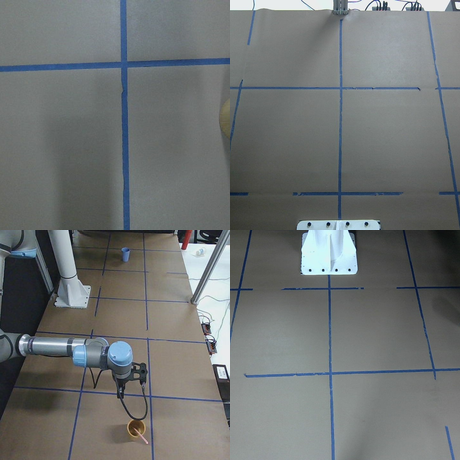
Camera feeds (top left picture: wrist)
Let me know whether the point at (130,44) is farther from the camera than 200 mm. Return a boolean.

True

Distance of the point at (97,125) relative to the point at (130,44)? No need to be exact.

About 143 mm

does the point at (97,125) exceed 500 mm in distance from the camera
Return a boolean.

False

